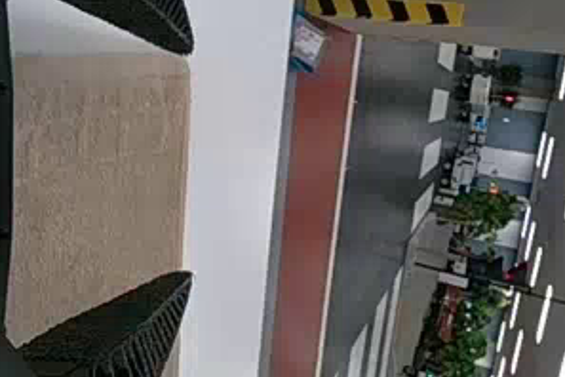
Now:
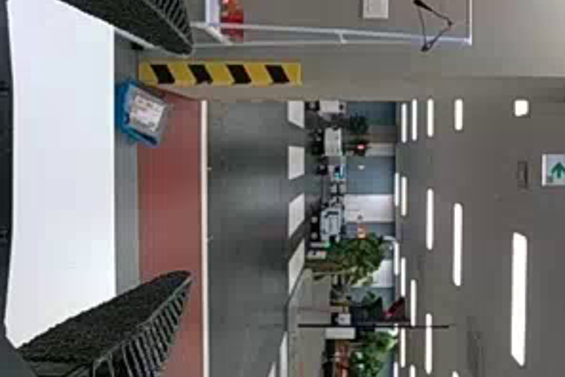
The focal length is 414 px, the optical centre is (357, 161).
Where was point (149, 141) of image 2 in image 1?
[307, 70]
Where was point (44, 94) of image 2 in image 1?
[235, 30]
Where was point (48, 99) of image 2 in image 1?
[237, 36]
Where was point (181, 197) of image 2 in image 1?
[328, 125]
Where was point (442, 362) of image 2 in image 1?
[555, 337]
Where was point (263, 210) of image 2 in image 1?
[399, 148]
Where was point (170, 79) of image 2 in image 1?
[332, 11]
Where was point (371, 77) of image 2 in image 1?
[542, 25]
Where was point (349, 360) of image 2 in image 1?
[457, 307]
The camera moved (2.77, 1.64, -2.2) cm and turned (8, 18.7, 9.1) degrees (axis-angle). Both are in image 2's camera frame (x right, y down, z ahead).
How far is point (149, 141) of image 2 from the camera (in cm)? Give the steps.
Same point in image 1: (307, 70)
Lens distortion: small
Without the rotation = (307, 70) rotated by (-8, -18.7, -9.1) degrees = (151, 144)
Shift in y = 144 − 141 = 3 px, too small to triangulate
Estimated depth ≈ 195.9 cm
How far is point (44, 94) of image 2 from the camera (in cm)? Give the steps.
Same point in image 1: (235, 30)
Lens distortion: small
Without the rotation = (235, 30) rotated by (-8, -18.7, -9.1) degrees = (55, 110)
Shift in y = 110 − 94 = 16 px
Pixels from centre = 110 − 161 = -51 px
Depth = (focal length × move down − pixels from centre × move ahead) ÷ shift = (414 × 1.64 − (-51) × (-2.2)) ÷ 16 = (678.96 − 112.2) ÷ 16 = 566.76 ÷ 16 = 35.4 cm
